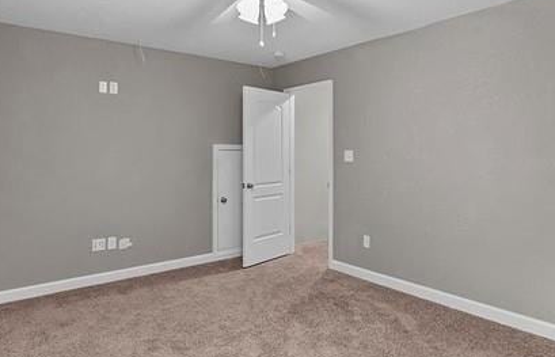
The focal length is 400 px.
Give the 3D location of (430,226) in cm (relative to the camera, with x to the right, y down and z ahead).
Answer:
(135, 41, 346)

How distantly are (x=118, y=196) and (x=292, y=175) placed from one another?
2.07 m

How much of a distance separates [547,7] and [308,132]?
147 inches

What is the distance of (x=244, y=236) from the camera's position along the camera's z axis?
4.62 metres

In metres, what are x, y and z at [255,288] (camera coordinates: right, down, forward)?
(-0.19, 1.02, 3.89)

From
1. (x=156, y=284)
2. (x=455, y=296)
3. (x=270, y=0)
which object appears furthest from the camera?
(x=156, y=284)

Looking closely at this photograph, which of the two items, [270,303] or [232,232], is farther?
[232,232]

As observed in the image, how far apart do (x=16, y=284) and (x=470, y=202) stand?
3943 mm

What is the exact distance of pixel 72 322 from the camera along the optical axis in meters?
3.23

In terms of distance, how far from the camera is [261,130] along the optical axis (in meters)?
4.76

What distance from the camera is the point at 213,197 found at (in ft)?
15.9

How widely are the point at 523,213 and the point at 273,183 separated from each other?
2.82m

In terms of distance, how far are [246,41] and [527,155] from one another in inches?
108

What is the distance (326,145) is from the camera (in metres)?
6.08

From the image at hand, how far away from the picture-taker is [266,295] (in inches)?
146

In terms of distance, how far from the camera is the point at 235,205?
5.03 meters

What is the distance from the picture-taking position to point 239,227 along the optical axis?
5089 mm

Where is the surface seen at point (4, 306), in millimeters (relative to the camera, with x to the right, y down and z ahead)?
(-2265, 1050, 3616)

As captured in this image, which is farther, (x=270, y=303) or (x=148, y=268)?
(x=148, y=268)

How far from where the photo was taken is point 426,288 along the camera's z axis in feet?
11.5

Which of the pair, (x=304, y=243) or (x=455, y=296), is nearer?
(x=455, y=296)

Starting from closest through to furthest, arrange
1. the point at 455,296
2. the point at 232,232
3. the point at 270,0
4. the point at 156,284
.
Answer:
the point at 270,0, the point at 455,296, the point at 156,284, the point at 232,232

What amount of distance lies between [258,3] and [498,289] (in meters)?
2.72
